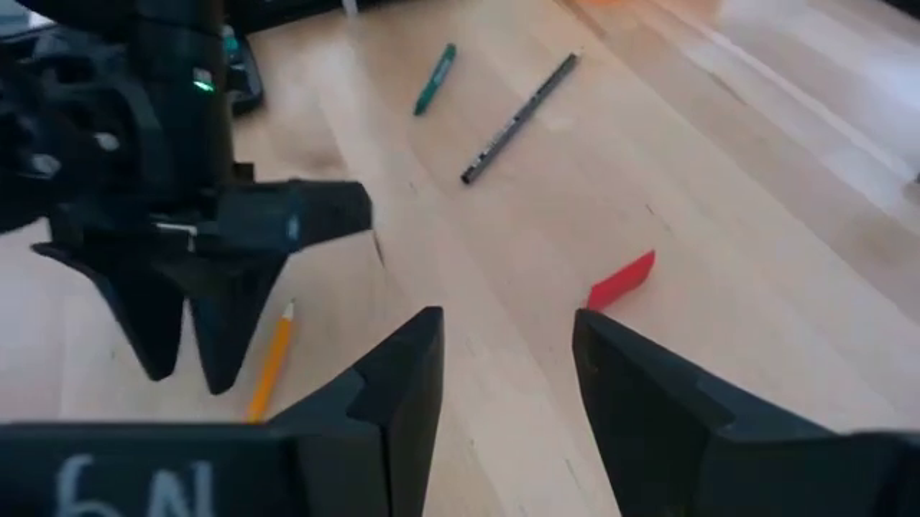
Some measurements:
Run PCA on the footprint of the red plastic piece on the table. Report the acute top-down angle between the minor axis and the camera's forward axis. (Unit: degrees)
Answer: 33 degrees
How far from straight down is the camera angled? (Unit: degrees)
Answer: 33 degrees
